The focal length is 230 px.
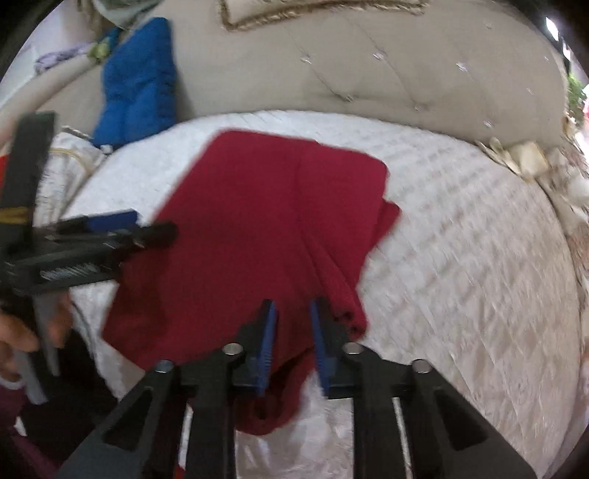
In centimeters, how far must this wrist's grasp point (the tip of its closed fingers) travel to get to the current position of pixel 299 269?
2.4

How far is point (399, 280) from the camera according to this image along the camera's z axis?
0.180 meters

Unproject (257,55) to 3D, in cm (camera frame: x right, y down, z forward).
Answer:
(-9.1, -45.8, 39.1)

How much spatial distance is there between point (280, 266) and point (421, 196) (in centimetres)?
20.4

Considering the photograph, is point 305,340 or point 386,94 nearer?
point 305,340

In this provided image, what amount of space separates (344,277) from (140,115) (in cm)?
77.4

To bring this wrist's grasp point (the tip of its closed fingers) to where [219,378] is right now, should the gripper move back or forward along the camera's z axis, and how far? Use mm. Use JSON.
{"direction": "back", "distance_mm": 68}

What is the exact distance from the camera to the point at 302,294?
12.7 centimetres

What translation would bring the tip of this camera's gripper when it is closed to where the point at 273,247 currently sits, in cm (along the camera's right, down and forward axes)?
(-1.5, -3.7, 1.3)

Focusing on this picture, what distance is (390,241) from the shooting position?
205 millimetres

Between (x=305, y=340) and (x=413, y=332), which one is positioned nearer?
(x=305, y=340)

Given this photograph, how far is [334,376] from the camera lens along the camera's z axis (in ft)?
0.221

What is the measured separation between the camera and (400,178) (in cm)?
25.9

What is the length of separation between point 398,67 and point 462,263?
0.374 metres

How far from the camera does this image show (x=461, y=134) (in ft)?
1.103

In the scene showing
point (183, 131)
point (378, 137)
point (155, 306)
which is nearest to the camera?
point (155, 306)

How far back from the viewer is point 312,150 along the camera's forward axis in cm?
18.7

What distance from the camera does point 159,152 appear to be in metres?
0.442

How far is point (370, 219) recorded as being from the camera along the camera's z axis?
0.150 m

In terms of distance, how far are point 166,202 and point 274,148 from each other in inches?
4.58

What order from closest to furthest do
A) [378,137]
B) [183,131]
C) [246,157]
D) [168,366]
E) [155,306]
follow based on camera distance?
1. [168,366]
2. [155,306]
3. [246,157]
4. [378,137]
5. [183,131]

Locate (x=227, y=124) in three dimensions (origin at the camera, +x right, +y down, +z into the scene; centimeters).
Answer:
(-16.0, -28.7, 45.7)

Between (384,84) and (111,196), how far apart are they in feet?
2.015

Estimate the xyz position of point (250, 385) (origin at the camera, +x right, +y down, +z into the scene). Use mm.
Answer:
(-15, 45, 63)

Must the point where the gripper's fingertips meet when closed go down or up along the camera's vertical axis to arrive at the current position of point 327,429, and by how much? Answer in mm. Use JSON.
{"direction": "down", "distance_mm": 88}

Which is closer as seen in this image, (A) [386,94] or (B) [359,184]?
(B) [359,184]

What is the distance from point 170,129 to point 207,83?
17.9cm
